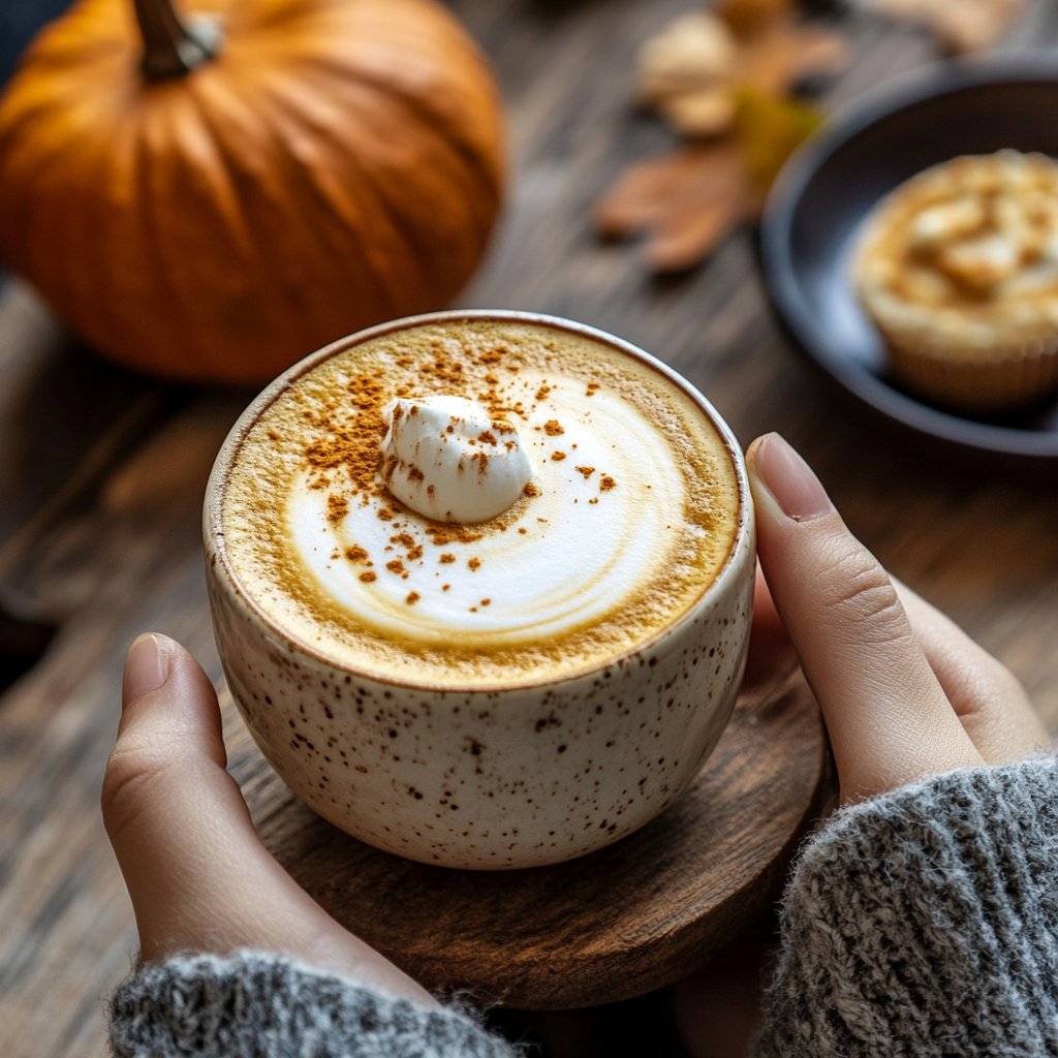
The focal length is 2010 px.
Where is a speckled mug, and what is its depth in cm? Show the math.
Location: (491, 737)
Edge pixels: (246, 719), (733, 707)
Apparent span = √((733 - 246)² + (719 - 707)²) = 487 px
True span ≈ 9.0 cm
Depth = focal length × true span / apparent span = 2010 × 9.0 / 487 = 37.1 cm
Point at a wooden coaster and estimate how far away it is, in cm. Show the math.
Location: (585, 895)
Edge pixels: (340, 921), (822, 810)
Apparent span = √((822 - 340)² + (921 - 810)²) = 495 px
True span ≈ 10.1 cm
Depth = focal length × true span / apparent span = 2010 × 10.1 / 495 = 41.0 cm
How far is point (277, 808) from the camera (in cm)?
43.0
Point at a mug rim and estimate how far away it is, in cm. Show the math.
Location: (456, 317)
Edge pixels: (207, 495), (748, 495)
Apparent span = 748 - 207 = 541 px
True span ≈ 10.5 cm
Depth = focal length × true span / apparent span = 2010 × 10.5 / 541 = 39.0 cm
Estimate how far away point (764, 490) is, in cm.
41.5
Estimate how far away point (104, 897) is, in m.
0.500
